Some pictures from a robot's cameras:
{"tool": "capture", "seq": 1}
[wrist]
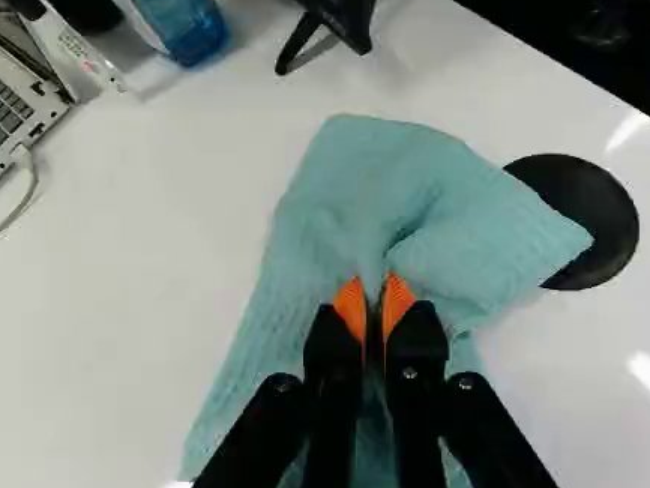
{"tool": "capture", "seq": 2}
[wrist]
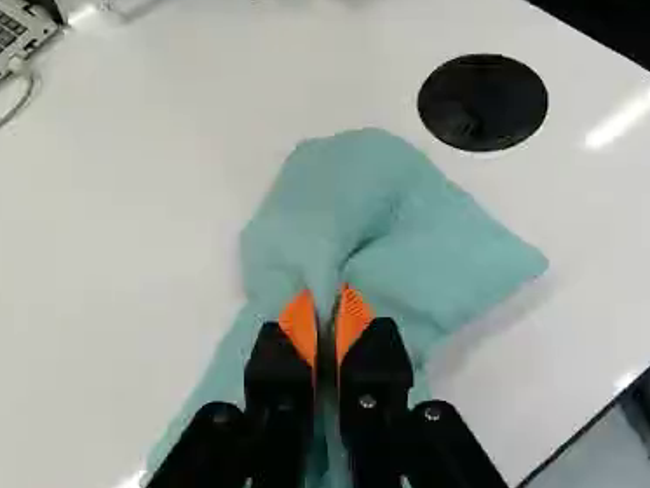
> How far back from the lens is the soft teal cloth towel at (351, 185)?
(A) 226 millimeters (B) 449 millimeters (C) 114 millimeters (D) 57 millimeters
(A)
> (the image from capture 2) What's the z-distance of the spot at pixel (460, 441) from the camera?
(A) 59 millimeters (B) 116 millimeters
(B)
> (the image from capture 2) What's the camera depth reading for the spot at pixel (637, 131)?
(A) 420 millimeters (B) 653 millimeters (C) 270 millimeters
(C)
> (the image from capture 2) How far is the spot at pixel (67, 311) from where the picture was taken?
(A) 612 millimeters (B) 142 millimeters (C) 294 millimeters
(C)
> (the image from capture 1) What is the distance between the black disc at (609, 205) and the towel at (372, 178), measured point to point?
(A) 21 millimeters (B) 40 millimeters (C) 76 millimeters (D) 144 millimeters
(D)
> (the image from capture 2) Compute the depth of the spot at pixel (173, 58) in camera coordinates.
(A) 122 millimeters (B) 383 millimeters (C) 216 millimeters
(B)
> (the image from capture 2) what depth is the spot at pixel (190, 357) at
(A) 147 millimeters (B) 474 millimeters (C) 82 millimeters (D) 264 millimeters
(D)
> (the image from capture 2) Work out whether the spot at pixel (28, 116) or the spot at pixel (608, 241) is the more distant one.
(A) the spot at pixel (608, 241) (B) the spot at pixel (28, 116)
(B)
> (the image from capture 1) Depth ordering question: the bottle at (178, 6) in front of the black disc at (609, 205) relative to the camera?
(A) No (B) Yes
(A)
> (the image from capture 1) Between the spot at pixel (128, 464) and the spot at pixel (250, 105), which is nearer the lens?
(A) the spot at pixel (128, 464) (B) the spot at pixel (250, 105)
(A)
